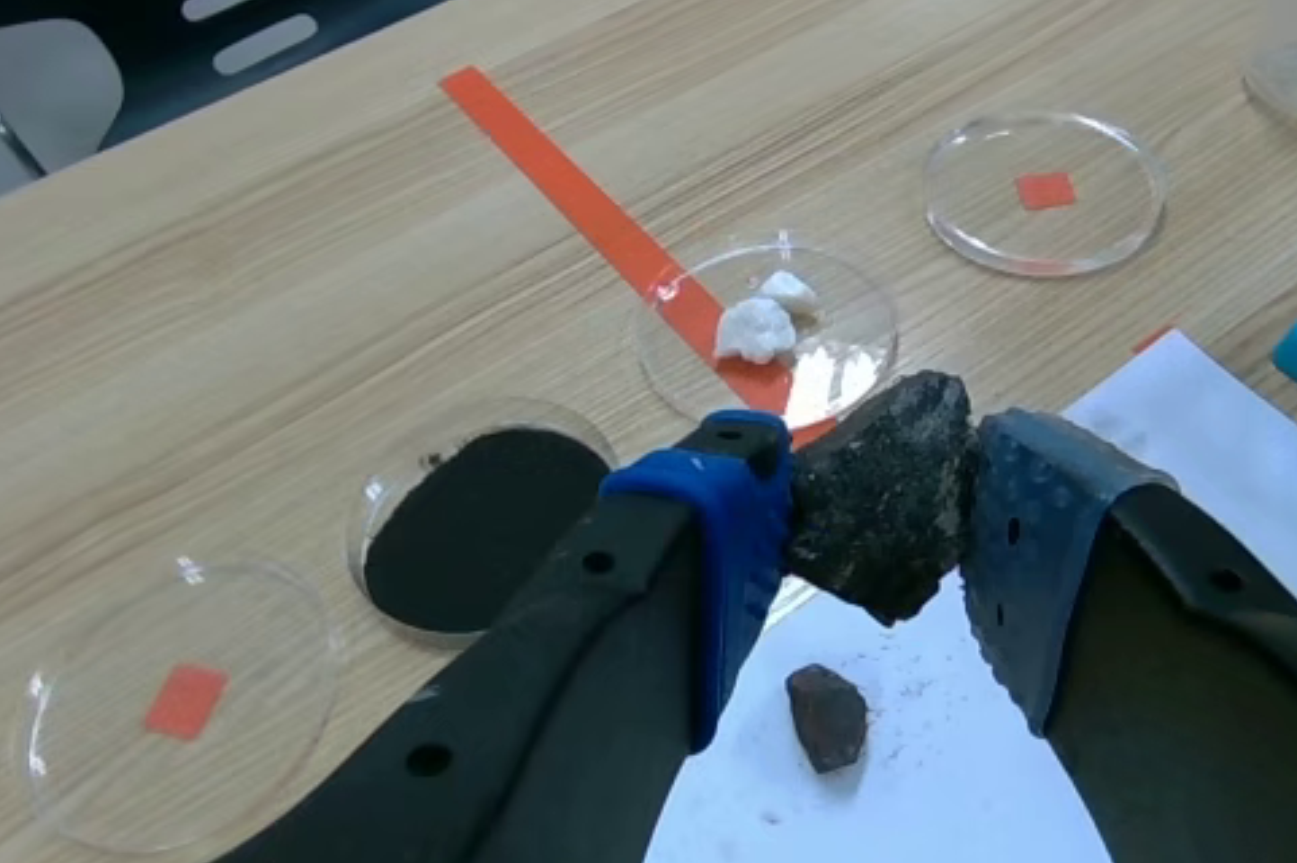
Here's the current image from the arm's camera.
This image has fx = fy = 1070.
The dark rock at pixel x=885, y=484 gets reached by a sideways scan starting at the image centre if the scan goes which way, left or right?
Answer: right
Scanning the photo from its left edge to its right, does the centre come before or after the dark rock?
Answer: before
